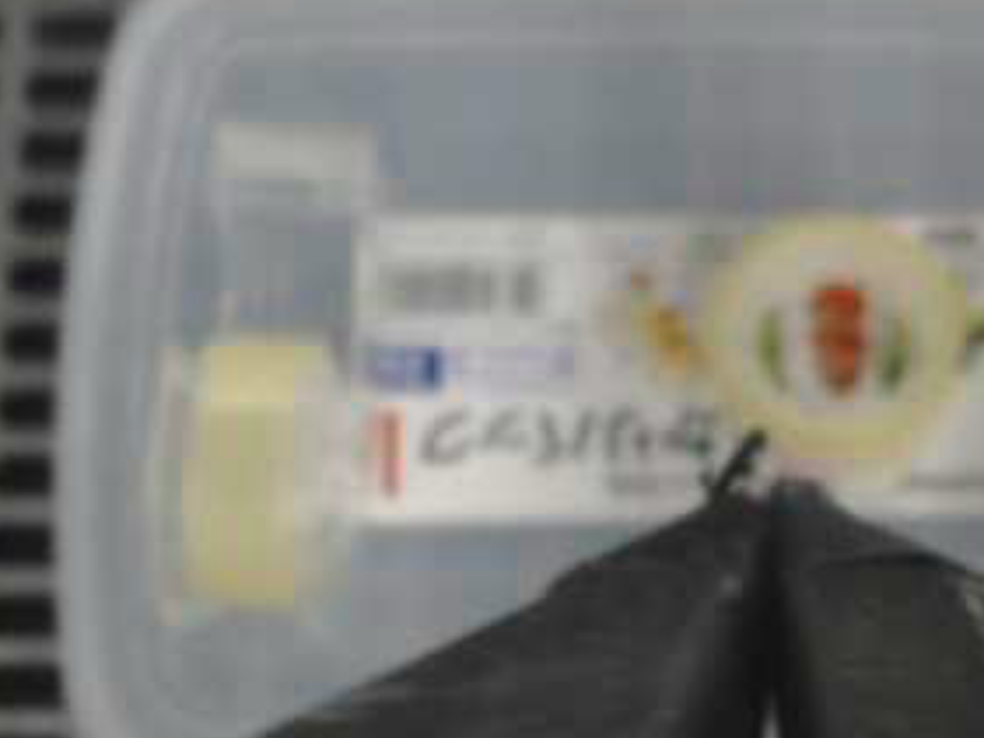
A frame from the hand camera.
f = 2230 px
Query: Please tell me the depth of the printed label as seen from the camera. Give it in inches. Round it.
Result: 14 inches
